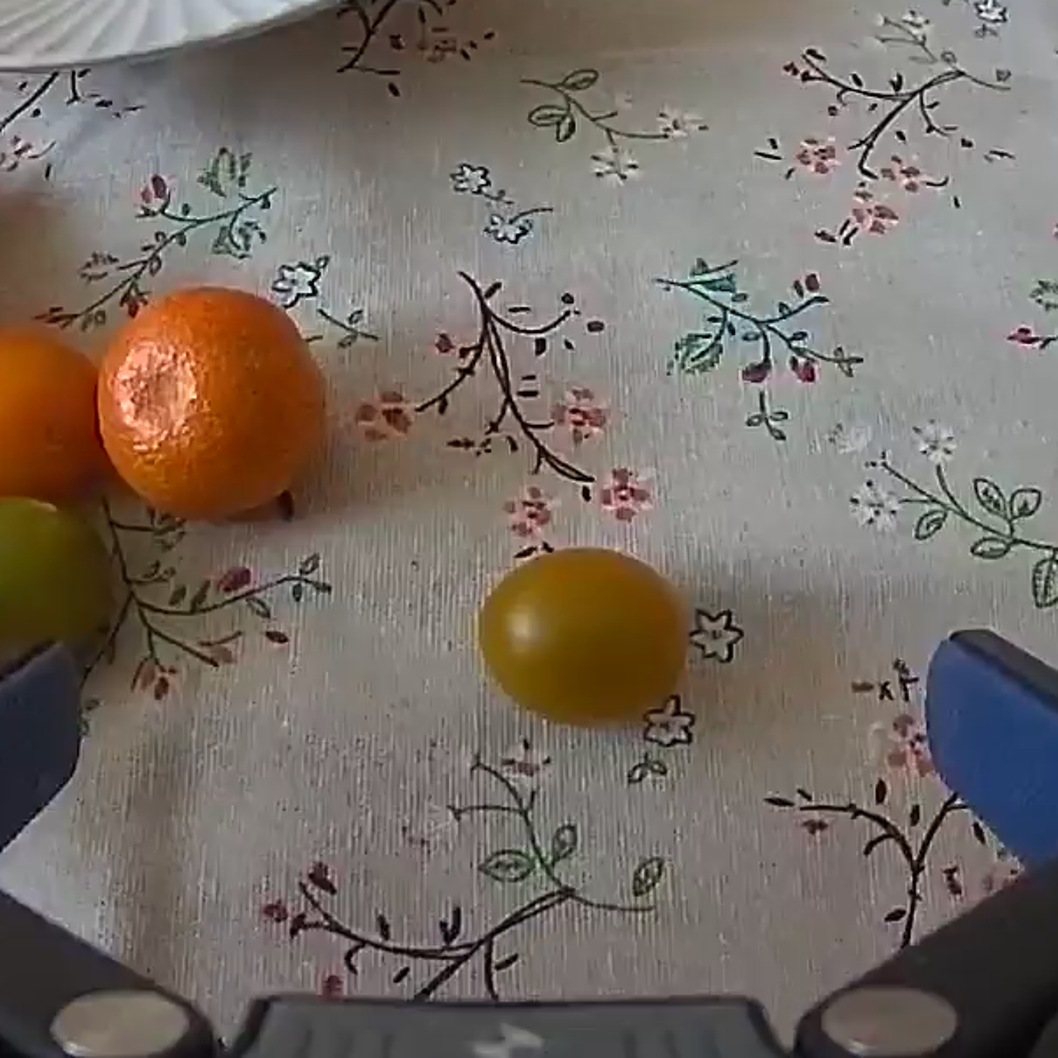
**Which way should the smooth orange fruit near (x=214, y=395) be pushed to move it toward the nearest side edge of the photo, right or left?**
Left.

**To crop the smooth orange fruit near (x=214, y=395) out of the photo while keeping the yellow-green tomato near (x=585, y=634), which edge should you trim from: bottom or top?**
Top.

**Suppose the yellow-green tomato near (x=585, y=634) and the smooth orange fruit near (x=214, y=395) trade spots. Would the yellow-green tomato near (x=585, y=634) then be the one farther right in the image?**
No.

